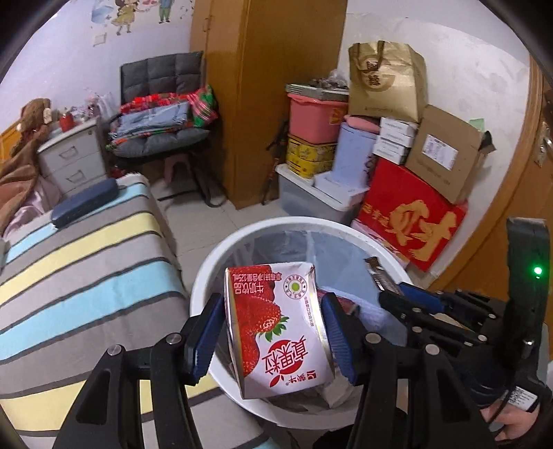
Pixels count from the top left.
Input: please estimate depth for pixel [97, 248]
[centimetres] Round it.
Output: roughly 21 cm
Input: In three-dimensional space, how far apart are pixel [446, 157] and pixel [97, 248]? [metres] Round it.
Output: roughly 0.85 m
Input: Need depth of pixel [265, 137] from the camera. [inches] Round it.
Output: roughly 35 in
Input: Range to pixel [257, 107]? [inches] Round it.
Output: roughly 30 in
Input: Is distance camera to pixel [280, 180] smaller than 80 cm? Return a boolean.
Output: false
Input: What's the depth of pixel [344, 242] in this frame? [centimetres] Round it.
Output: roughly 27 cm
